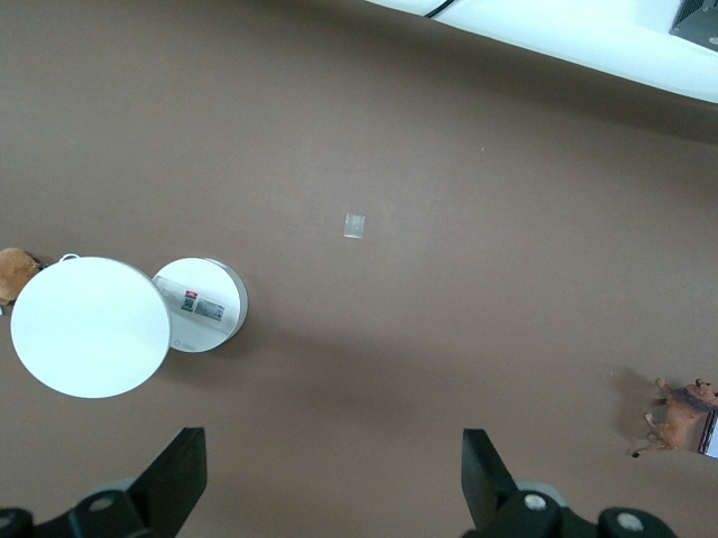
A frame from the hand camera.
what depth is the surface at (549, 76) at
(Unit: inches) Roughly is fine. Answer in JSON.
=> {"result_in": 22}
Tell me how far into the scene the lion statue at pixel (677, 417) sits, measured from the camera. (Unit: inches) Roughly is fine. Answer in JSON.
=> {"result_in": 21}
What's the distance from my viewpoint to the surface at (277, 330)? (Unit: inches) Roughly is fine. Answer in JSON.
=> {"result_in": 22}
